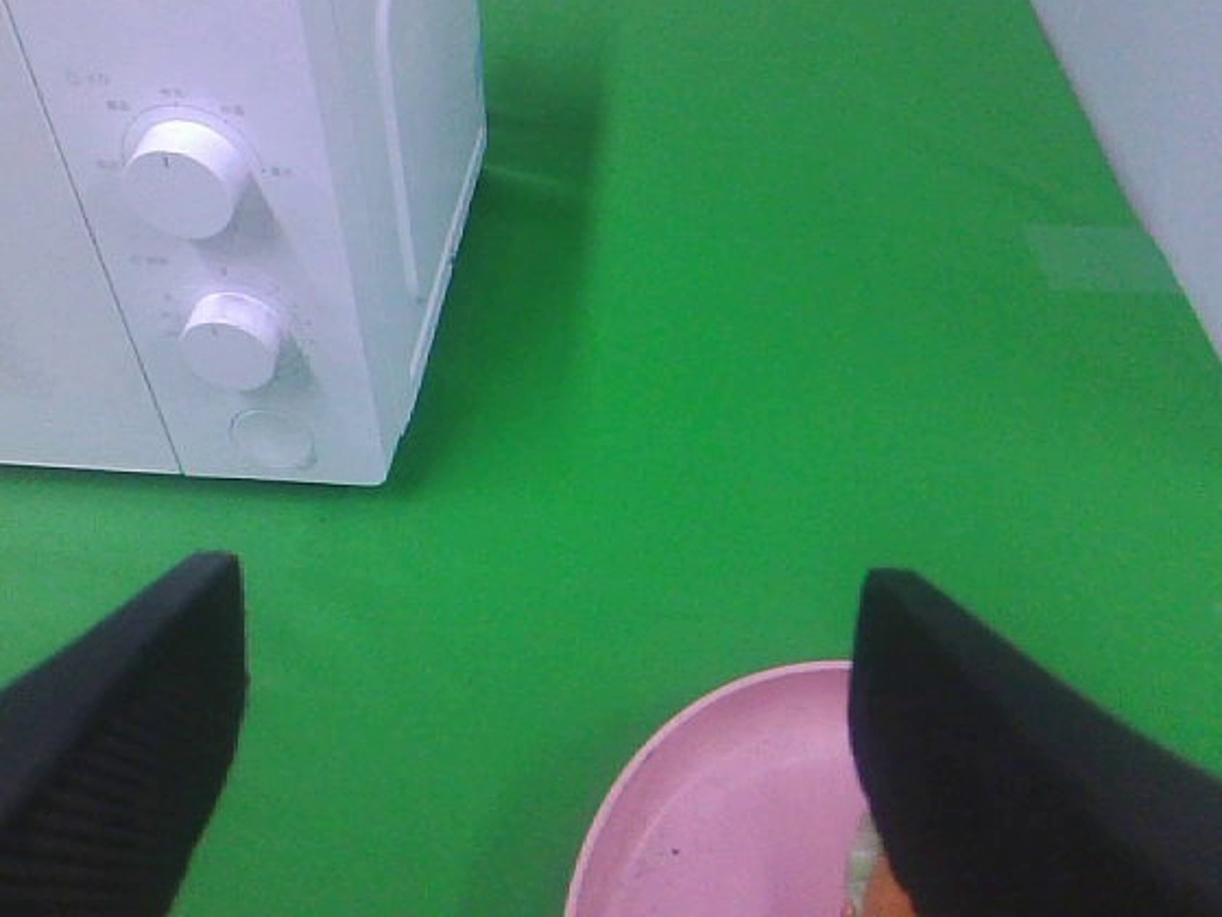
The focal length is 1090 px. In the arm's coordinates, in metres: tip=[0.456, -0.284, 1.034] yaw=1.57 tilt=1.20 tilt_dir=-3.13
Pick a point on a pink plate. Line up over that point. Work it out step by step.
Pink plate: at (710, 798)
Spot straight below the gripper: below the picture
Offset right in the picture ≈ 0.054 m
Offset up in the picture ≈ 0.107 m
Picture right, in the arm's axes = (cos(yaw), sin(yaw)) = (cos(1.57), sin(1.57)) = (0.001, 1.000)
Picture up, in the arm's axes = (-sin(yaw), cos(yaw)) = (-1.000, 0.001)
Move = offset right × picture right + offset up × picture up = 0.054 × (0.001, 1.000) + 0.107 × (-1.000, 0.001) = (-0.107, 0.054) m
Goal = tip + move = (0.456, -0.284) + (-0.107, 0.054) = (0.349, -0.230) m
Length of the move = √((-0.107)² + 0.054²) = 0.120 m
Already lined up (within 0.02 m)? 0.120 ≥ 0.02, so no
